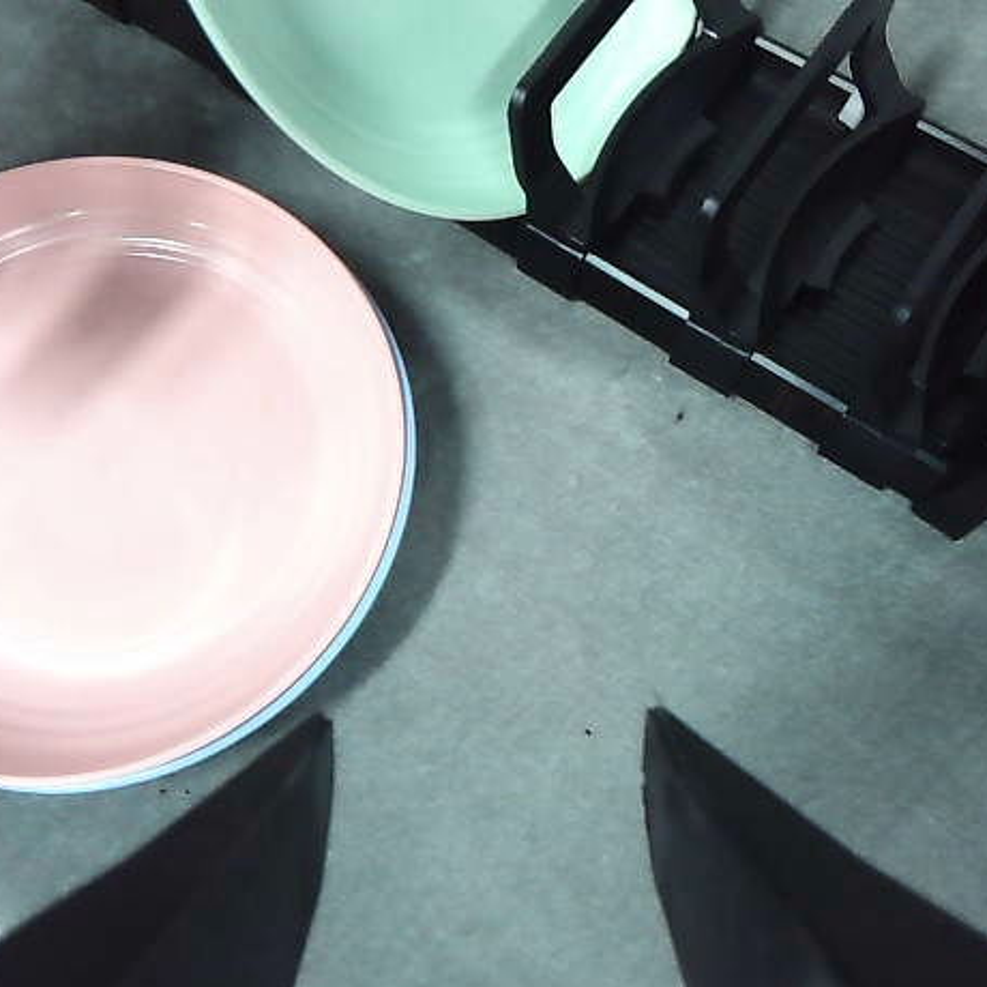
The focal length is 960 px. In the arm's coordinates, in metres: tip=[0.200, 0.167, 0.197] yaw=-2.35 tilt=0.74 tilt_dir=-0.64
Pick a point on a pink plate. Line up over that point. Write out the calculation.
Pink plate: at (80, 473)
Where the gripper would land: (558, 822)
Error right in the picture ≈ -0.156 m
Error up in the picture ≈ 0.111 m
Picture right, in the arm's axes = (cos(yaw), sin(yaw)) = (cos(-2.35), sin(-2.35)) = (-0.703, -0.711)
Picture up, in the arm's axes = (-sin(yaw), cos(yaw)) = (0.711, -0.703)
Move = error right × picture right + error up × picture up = -0.156 × (-0.703, -0.711) + 0.111 × (0.711, -0.703) = (0.189, 0.033) m
Goal = tip + move = (0.200, 0.167) + (0.189, 0.033) = (0.389, 0.200) m
Length of the move = √(0.189² + 0.033²) = 0.192 m
Already lined up (within 0.02 m)? 0.192 ≥ 0.02, so no
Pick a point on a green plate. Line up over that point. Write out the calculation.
Green plate: at (402, 86)
Where the gripper would land: (558, 822)
Error right in the picture ≈ -0.041 m
Error up in the picture ≈ 0.215 m
Picture right, in the arm's axes = (cos(yaw), sin(yaw)) = (cos(-2.35), sin(-2.35)) = (-0.703, -0.711)
Picture up, in the arm's axes = (-sin(yaw), cos(yaw)) = (0.711, -0.703)
Move = error right × picture right + error up × picture up = -0.041 × (-0.703, -0.711) + 0.215 × (0.711, -0.703) = (0.182, -0.122) m
Goal = tip + move = (0.200, 0.167) + (0.182, -0.122) = (0.382, 0.045) m
Length of the move = √(0.182² + (-0.122)²) = 0.219 m
Already lined up (within 0.02 m)? 0.219 ≥ 0.02, so no
